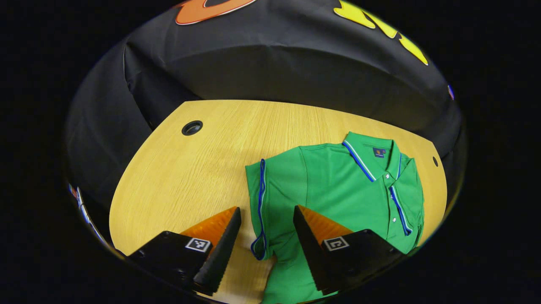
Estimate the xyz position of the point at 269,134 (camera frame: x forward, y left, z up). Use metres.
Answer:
(0.238, 0.000, 0.043)

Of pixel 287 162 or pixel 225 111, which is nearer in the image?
pixel 287 162

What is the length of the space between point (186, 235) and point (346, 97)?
38.8 centimetres

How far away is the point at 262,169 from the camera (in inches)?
7.22

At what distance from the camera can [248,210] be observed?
6.09 inches

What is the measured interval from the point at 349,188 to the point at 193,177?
23.4 centimetres

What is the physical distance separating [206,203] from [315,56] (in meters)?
0.354

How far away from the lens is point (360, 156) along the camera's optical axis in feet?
0.645

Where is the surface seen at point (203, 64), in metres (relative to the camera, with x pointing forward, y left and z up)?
(0.227, 0.159, 0.250)

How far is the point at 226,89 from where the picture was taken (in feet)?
0.957

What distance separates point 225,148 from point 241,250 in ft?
0.581

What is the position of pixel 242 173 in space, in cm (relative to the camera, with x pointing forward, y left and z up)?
(18.9, 3.8, -3.0)

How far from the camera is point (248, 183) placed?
0.177m

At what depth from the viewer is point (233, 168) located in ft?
0.635

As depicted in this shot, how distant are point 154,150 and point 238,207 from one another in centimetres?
23.3

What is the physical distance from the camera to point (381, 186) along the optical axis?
0.160m

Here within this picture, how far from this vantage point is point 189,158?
0.203 meters

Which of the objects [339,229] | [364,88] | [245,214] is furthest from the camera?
[364,88]

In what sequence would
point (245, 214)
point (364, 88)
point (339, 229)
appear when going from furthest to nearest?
point (364, 88) → point (245, 214) → point (339, 229)

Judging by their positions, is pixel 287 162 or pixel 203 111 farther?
pixel 203 111

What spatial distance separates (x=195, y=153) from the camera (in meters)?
0.209

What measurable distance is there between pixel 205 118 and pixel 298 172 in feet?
0.775

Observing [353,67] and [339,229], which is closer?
[339,229]
